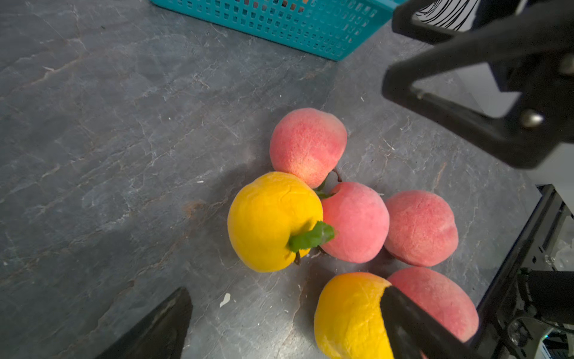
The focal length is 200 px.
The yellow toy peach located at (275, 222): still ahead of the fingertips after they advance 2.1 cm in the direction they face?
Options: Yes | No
Yes
